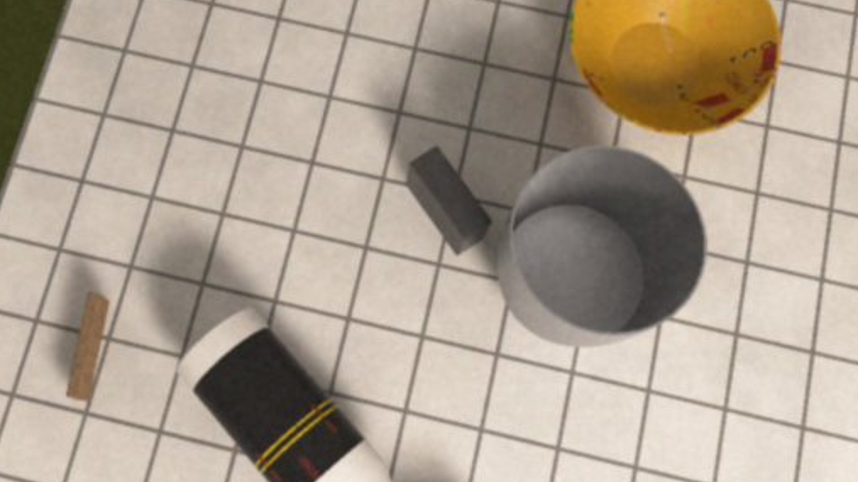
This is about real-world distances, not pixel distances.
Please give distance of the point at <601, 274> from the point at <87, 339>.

31.5 cm

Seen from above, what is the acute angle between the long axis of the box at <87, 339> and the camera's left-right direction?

83 deg

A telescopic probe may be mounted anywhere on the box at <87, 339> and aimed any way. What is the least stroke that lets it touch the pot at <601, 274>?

23.7 cm

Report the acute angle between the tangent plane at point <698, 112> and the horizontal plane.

48 deg

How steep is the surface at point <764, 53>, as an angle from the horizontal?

51 deg

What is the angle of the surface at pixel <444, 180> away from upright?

90 deg

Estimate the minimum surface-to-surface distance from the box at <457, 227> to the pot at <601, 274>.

0.7 cm

